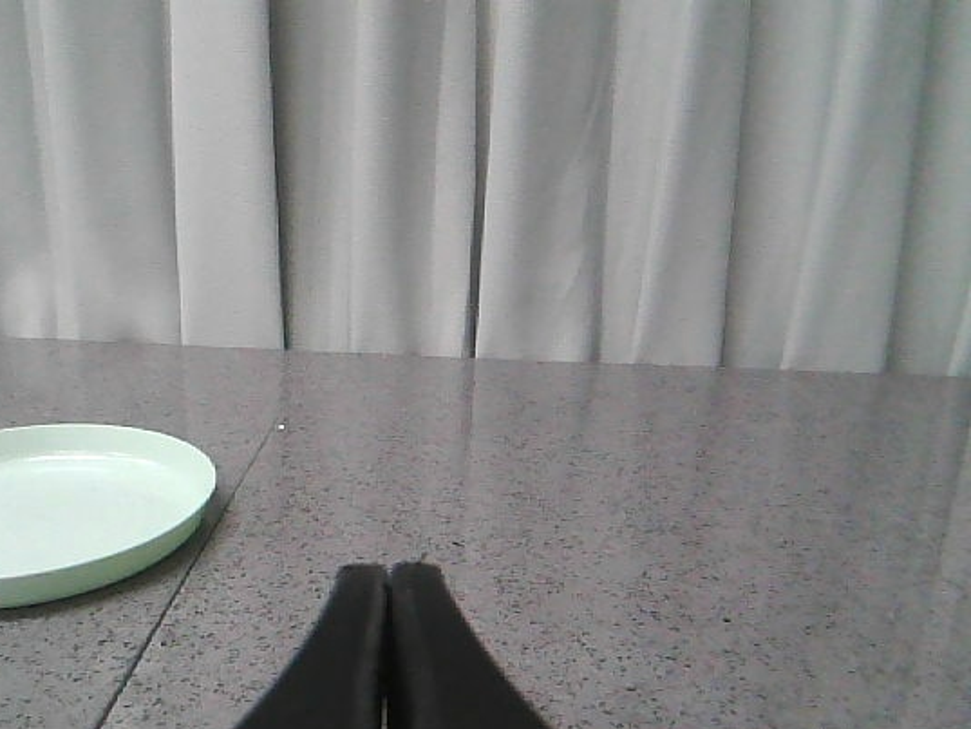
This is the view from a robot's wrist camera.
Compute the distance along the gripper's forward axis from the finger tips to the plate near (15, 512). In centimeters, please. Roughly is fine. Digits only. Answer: 31
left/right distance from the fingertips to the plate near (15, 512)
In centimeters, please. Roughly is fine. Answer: left by 19
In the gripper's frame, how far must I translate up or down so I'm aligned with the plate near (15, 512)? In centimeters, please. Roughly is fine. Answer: down by 15
